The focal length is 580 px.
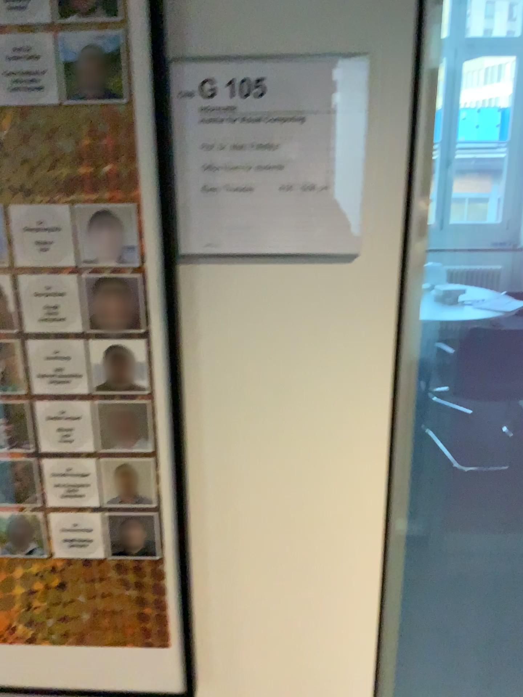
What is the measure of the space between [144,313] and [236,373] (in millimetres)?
138

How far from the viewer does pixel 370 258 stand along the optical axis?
69cm

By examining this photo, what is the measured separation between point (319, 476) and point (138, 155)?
0.46m

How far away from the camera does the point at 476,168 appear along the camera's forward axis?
2109 millimetres

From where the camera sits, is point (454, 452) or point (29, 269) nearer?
point (29, 269)

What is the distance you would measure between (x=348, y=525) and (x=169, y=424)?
28cm

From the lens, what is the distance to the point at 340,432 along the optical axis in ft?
2.48

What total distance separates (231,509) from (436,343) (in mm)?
2890

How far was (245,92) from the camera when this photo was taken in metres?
0.64

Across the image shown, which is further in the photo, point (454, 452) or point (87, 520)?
point (454, 452)

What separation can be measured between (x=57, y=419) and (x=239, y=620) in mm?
396

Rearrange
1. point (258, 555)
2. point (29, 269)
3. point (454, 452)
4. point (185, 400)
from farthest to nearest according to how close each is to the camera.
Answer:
point (454, 452) → point (258, 555) → point (185, 400) → point (29, 269)

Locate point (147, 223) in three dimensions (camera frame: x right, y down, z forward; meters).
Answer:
(-0.13, -0.13, 0.66)

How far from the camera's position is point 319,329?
28.2 inches

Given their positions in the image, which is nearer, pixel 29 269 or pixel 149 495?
pixel 29 269

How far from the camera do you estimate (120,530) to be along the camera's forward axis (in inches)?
30.8

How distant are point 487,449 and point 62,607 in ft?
10.1

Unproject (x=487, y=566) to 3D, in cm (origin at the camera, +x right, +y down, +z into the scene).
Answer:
(96, 95, 245)

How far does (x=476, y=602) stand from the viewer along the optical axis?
2.26 meters

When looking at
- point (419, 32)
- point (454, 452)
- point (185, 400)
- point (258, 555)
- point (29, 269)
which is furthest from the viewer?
point (454, 452)

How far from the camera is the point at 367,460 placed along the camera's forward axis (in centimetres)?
77

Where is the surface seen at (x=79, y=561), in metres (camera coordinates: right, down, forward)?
(-0.25, 0.30, 0.80)

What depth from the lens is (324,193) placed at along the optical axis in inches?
26.1
